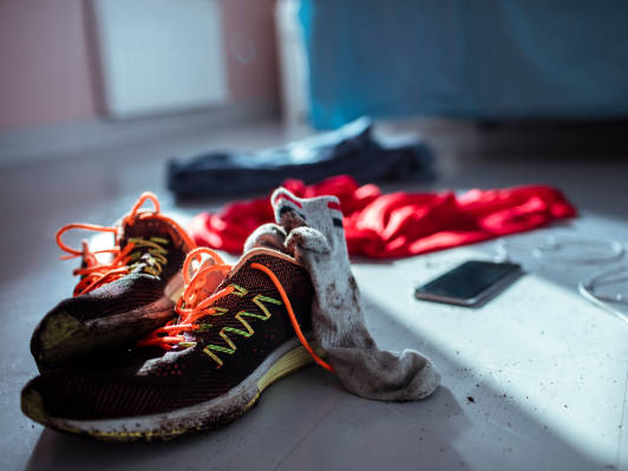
Question: How much jaw opening does the running shoe at (x=194, y=357) require?
Answer: 12 centimetres

Question: How far back from the lens is the running shoe at (x=194, y=357)?
Answer: 72 centimetres

Question: Tell me the distance from the camera to the white earphone cable.
Answer: 97 centimetres

Question: Measure longest side of the black folded garment.
Answer: 42 centimetres

Question: please estimate depth for the dirty white sock
Answer: 79 centimetres

Question: Please determine how far apart the black folded garment at (x=302, y=162) and the white earphone cable at (x=606, y=279) are.
Answer: 65 centimetres

